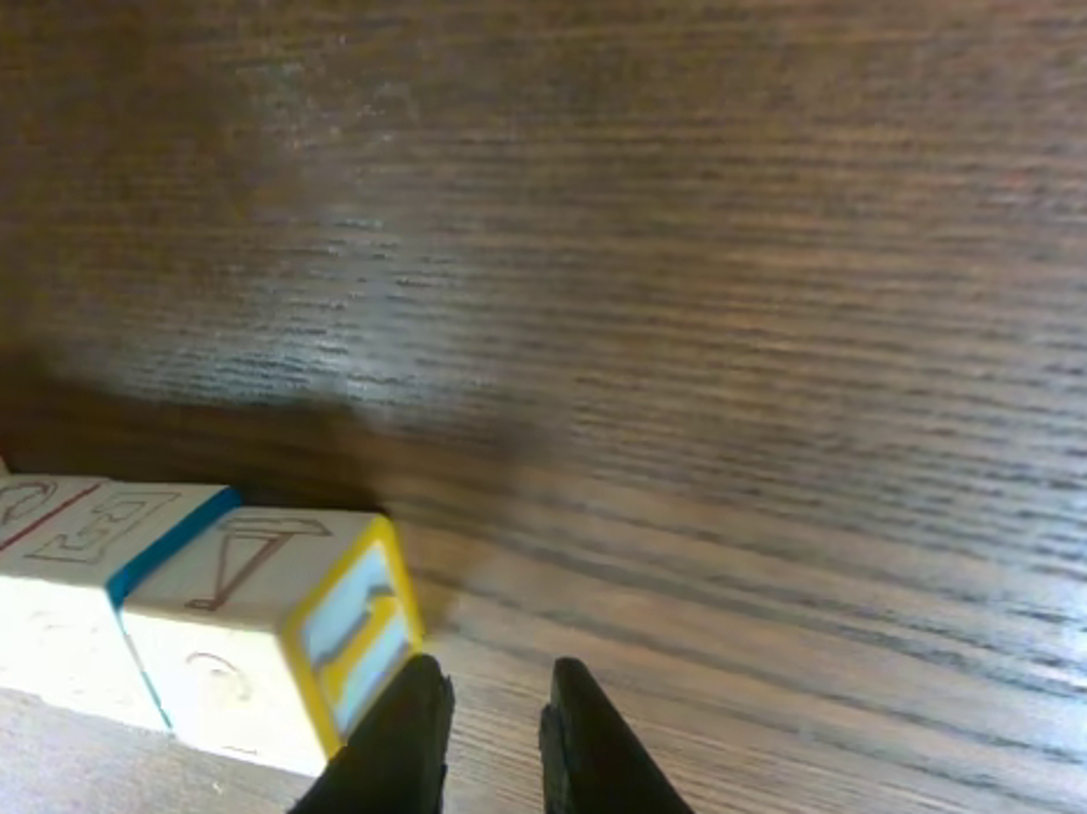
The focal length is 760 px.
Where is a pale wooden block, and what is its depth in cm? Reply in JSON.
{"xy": [271, 621], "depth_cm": 10.2}
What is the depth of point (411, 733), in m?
0.07
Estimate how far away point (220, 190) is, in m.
0.11
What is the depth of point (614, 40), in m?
0.08
